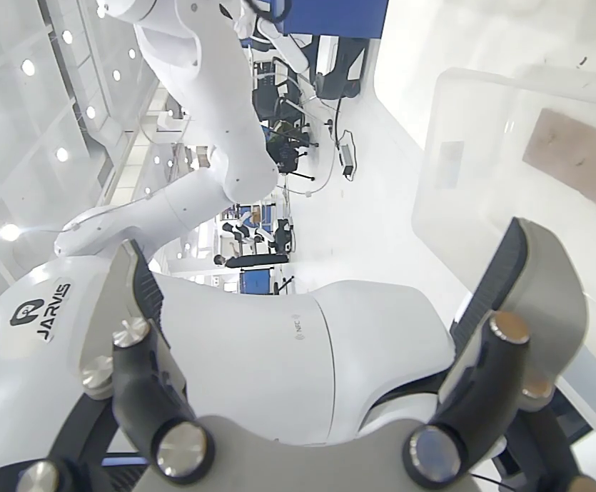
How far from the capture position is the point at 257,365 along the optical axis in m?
0.44

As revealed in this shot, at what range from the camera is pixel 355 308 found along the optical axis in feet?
1.66

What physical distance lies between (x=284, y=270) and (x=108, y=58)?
501.2cm

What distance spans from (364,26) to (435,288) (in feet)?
4.00

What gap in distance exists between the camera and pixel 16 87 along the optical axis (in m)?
4.08

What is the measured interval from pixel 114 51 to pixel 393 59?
706.1 cm

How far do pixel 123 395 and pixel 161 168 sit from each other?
6.37 m

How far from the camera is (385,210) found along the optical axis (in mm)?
2120

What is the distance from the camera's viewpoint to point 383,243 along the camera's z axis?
7.143 ft

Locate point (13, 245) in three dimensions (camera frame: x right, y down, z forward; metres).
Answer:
(-3.551, 0.002, 4.215)

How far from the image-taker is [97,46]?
5.41m

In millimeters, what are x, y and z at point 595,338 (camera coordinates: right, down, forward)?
(275, 86, 306)

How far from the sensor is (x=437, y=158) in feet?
1.30

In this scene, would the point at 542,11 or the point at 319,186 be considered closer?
the point at 542,11

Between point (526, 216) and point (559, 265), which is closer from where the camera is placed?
point (559, 265)

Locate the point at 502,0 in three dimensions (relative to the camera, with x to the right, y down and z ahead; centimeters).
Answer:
(24.1, -28.6, 36.6)

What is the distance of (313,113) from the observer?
3.06 m

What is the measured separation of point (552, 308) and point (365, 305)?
436 millimetres

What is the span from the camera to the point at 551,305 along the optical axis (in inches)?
3.18

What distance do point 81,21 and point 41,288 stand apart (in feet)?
21.82

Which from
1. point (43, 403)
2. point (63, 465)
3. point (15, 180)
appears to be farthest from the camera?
point (15, 180)

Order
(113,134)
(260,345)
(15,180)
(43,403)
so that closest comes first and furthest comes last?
(43,403) < (260,345) < (15,180) < (113,134)

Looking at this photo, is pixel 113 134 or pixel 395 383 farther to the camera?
pixel 113 134
